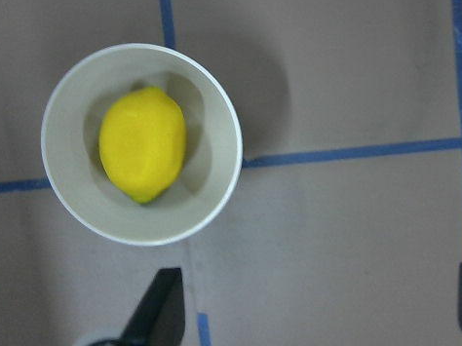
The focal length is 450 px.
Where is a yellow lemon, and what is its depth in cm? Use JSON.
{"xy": [142, 127], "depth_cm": 34.1}
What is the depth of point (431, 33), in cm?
37.6
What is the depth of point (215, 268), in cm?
41.2
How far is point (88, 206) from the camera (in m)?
0.352
